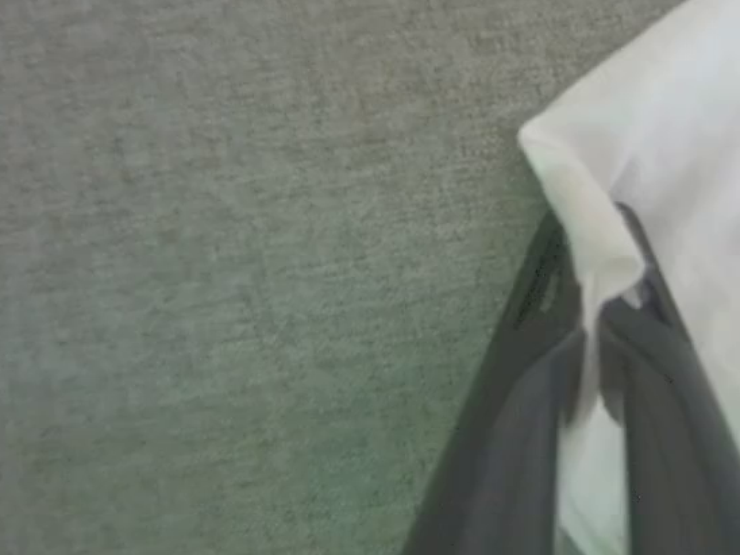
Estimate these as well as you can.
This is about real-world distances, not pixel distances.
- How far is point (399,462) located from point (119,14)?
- distance from point (399,462) to point (119,14) is roughly 7.9 cm
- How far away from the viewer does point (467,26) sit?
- Point (467,26) is at a depth of 9.4 cm.
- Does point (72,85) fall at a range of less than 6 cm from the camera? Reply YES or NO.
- NO.
